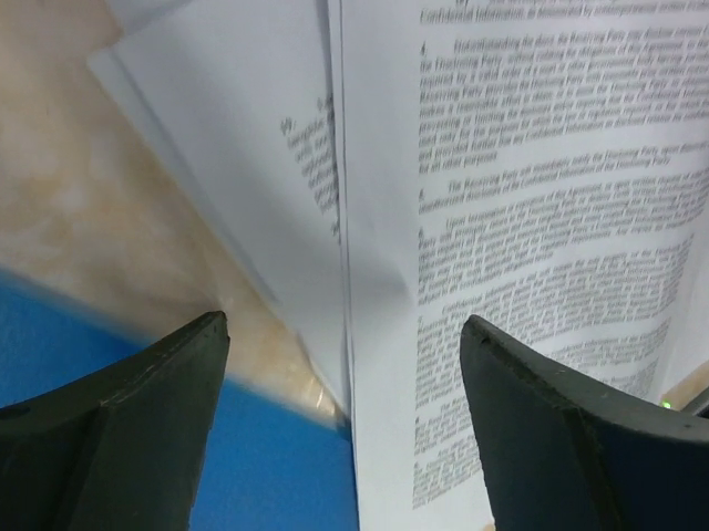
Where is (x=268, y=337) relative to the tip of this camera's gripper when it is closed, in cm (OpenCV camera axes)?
(-2.4, 0.5, 1.1)

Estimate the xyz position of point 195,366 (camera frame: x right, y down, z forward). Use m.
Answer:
(-0.041, 0.026, 0.122)

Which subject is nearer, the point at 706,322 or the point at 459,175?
the point at 459,175

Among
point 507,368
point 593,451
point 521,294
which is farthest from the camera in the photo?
point 521,294

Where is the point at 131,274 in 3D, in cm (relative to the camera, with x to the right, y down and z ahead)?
(-6.2, 0.3, 13.1)

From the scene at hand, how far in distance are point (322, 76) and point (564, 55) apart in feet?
0.291

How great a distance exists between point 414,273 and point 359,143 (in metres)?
0.055

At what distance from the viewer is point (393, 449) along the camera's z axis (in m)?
0.215

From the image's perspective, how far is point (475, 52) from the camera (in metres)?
0.149

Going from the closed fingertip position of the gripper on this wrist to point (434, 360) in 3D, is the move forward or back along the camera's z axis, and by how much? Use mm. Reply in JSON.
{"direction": "forward", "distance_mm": 52}

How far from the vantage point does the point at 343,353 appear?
0.584 ft

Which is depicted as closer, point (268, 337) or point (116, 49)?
point (116, 49)

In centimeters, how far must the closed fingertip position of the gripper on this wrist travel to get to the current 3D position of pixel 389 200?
4.5

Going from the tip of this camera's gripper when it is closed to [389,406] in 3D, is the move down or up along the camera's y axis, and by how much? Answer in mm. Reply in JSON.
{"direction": "down", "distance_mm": 40}

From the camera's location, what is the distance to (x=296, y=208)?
14.5 centimetres

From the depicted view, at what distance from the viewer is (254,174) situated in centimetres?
13.5

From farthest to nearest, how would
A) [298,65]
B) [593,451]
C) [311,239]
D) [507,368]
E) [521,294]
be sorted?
[521,294] → [311,239] → [298,65] → [507,368] → [593,451]

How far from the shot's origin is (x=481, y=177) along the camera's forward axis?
171mm

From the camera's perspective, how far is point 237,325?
0.153 meters

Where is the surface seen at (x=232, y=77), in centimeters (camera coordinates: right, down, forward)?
(-3.2, -4.8, 12.2)

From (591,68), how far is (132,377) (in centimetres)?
17.7

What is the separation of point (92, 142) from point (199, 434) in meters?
0.079

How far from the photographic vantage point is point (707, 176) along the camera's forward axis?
230 millimetres

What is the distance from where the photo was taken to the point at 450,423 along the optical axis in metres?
0.225

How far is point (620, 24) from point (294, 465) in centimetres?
20.4

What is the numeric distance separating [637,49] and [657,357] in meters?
0.188
